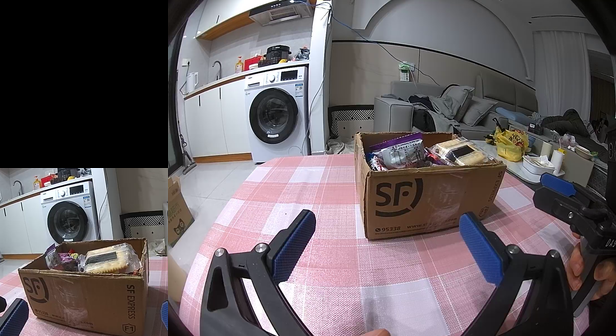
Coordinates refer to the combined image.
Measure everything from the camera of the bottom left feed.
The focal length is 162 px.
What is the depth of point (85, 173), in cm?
190.1
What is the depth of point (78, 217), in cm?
181.4
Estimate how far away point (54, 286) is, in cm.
24.9
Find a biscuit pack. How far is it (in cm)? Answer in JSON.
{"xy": [108, 260], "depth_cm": 24.9}
